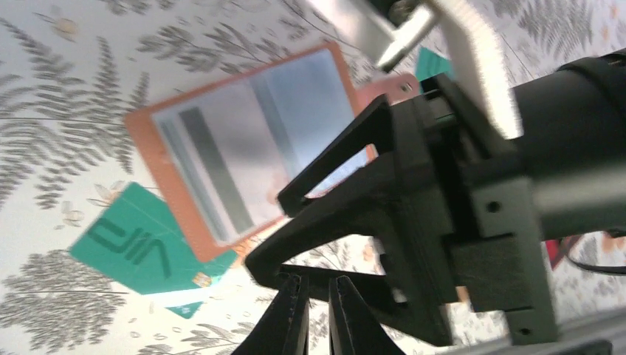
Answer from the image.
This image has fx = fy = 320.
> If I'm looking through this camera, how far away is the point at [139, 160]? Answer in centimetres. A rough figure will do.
19 centimetres.
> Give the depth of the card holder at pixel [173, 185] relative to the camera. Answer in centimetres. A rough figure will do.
20 centimetres.
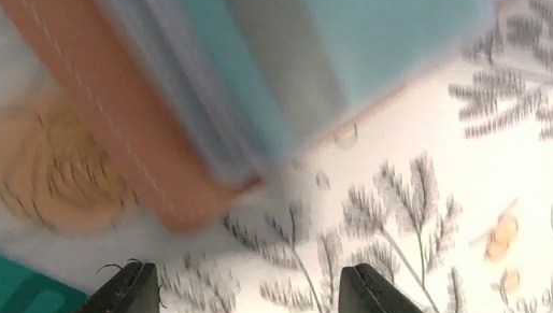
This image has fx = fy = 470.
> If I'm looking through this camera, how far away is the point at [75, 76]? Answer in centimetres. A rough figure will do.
7 centimetres.
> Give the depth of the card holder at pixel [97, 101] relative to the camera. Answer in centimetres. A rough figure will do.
8 centimetres.
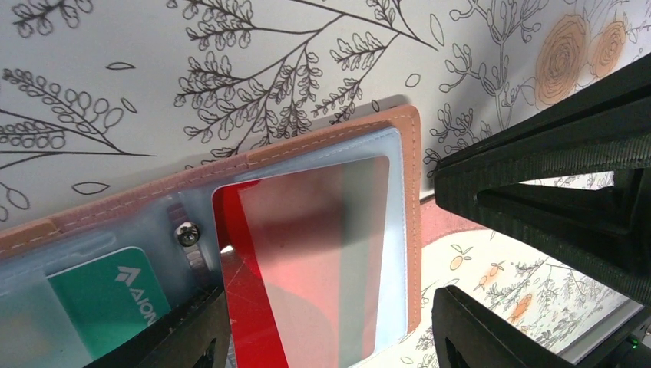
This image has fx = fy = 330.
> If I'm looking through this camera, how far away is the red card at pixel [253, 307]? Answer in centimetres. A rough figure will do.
10 centimetres.
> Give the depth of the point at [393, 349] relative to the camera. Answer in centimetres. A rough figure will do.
16 centimetres.
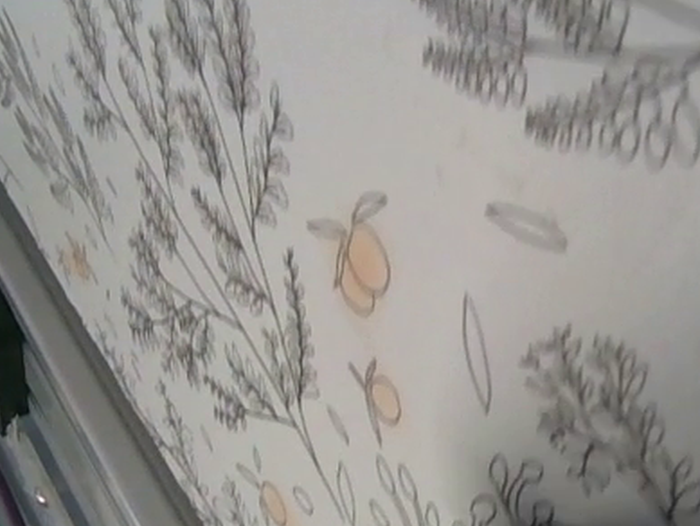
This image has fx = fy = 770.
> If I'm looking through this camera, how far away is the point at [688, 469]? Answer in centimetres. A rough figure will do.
7 centimetres.
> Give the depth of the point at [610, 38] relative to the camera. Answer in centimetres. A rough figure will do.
6 centimetres.
